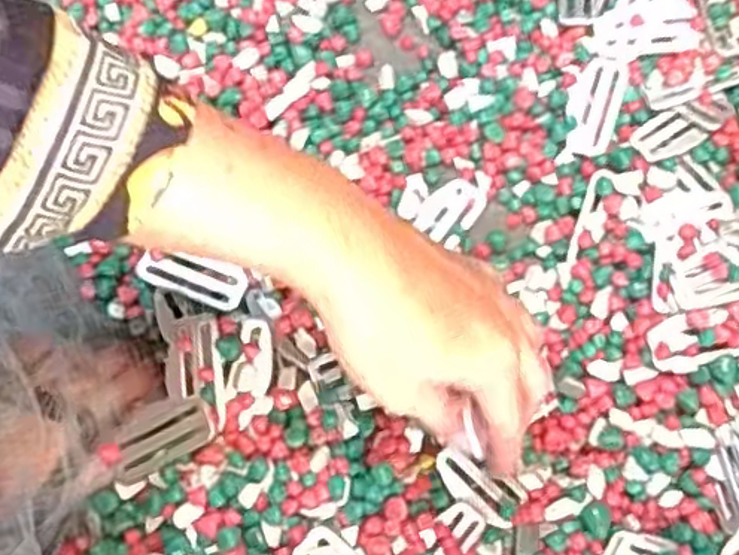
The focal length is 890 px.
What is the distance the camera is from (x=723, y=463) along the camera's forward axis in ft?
1.471

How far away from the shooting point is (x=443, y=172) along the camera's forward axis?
20.07 inches

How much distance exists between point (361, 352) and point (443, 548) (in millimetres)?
152

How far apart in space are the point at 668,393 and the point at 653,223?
0.300 ft

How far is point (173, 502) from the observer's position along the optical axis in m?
0.432

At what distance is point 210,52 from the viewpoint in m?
0.521

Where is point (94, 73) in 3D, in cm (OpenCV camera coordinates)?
(-8.8, -6.5, 29.3)

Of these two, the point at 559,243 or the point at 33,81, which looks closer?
the point at 33,81

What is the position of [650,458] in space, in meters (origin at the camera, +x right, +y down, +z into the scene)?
(0.146, 0.095, 0.453)

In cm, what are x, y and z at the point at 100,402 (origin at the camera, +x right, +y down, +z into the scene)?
(-13.5, 6.3, 45.5)

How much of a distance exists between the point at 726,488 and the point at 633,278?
0.119m

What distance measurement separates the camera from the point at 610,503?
0.463 m

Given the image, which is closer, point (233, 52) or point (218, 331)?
point (218, 331)

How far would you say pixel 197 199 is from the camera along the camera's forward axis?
0.306 m

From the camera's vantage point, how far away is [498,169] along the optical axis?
0.508 meters

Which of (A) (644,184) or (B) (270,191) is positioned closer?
(B) (270,191)

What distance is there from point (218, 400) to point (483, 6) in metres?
0.278

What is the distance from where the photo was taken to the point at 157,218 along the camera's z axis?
0.308 meters

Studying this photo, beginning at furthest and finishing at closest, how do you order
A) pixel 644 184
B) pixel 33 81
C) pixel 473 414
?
pixel 644 184 → pixel 473 414 → pixel 33 81

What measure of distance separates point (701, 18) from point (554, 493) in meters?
0.282

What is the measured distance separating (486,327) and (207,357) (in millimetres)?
163

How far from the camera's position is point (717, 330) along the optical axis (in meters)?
0.447

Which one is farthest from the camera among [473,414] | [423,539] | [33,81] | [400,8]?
[400,8]
